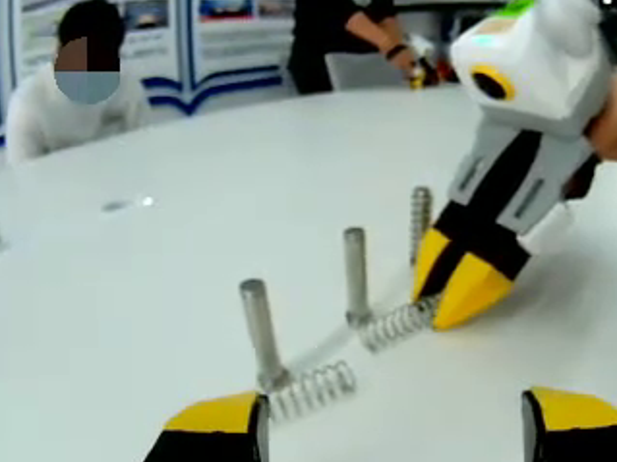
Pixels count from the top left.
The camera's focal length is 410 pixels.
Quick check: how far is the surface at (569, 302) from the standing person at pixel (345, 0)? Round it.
55 in

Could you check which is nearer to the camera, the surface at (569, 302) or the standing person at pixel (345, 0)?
the surface at (569, 302)

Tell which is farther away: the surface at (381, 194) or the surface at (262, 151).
the surface at (262, 151)

